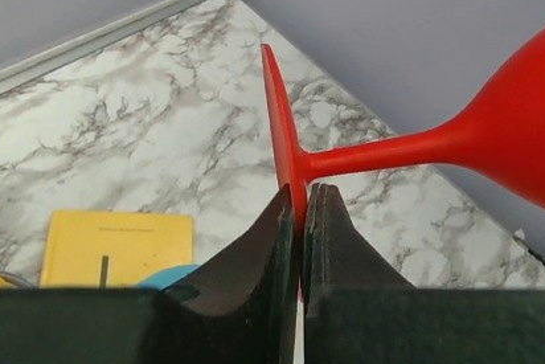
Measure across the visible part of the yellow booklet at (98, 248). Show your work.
True size ≈ 14.6 cm
Endpoints: (46, 247), (190, 252)
Size in pixels = √((190 − 46)² + (252 − 247)²) = 144 px
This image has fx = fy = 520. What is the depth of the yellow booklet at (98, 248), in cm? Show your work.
Distance from the camera = focal length × true size / size in pixels = 520 × 14.6 / 144 = 52.7 cm
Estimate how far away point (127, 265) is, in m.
0.55
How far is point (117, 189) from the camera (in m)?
0.61
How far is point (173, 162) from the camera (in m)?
0.66
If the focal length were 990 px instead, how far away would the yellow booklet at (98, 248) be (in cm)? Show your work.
Distance from the camera = focal length × true size / size in pixels = 990 × 14.6 / 144 = 100.4 cm
